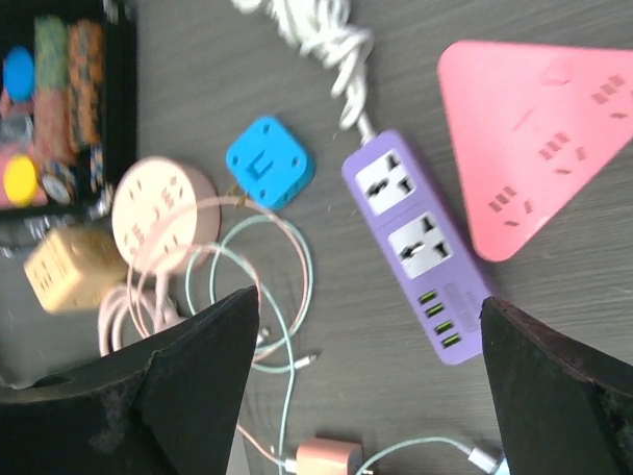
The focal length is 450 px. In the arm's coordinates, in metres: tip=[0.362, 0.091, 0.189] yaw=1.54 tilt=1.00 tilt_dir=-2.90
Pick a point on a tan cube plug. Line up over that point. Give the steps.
Tan cube plug: at (75, 266)
Going straight down, the gripper lands at: (461, 292)
Error right in the picture ~ -0.329 m
Error up in the picture ~ 0.019 m
Picture right, in the arm's axes = (cos(yaw), sin(yaw)) = (cos(1.54), sin(1.54)) = (0.031, 1.000)
Picture up, in the arm's axes = (-sin(yaw), cos(yaw)) = (-1.000, 0.031)
Move = error right * picture right + error up * picture up = -0.329 * (0.031, 1.000) + 0.019 * (-1.000, 0.031) = (-0.029, -0.328) m
New position = tip + move = (0.362, 0.091) + (-0.029, -0.328) = (0.333, -0.237) m
Length of the move = sqrt((-0.029)**2 + (-0.328)**2) = 0.329 m
Lined up before the move (within 0.02 m)? 0.329 >= 0.02, so no
